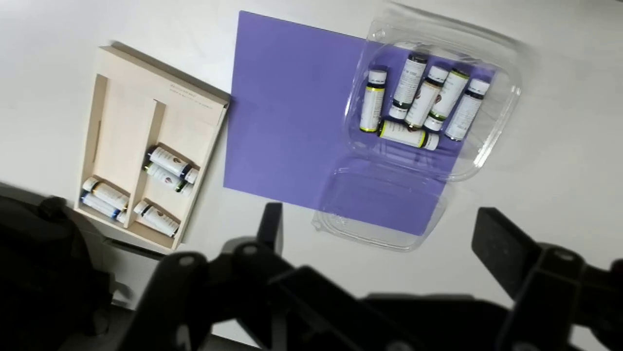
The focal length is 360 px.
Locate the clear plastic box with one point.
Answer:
(482,157)

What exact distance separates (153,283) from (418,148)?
44.9cm

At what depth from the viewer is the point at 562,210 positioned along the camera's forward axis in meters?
0.52

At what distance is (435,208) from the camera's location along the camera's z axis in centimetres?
54.1

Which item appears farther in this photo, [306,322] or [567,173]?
[567,173]

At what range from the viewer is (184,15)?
0.46 meters

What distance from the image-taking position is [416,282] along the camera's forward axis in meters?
0.61

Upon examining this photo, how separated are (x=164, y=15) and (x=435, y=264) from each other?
21.44 inches

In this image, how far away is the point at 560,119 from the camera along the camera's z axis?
462 millimetres

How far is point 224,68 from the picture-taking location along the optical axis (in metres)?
0.49

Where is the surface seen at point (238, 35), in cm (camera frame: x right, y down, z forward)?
(-9.8, -18.4, 46.5)

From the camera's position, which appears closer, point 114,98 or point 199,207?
point 114,98

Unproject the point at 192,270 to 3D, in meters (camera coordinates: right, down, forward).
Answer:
(-0.034, 0.027, 0.101)

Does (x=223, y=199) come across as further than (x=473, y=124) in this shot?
Yes

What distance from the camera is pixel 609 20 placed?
0.41 metres

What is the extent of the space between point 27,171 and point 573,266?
0.75 meters

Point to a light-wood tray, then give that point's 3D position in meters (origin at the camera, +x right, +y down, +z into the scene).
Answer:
[123, 112], at (-0.281, -0.096, 0.530)

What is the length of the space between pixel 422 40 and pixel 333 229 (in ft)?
1.01

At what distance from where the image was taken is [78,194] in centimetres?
58.5
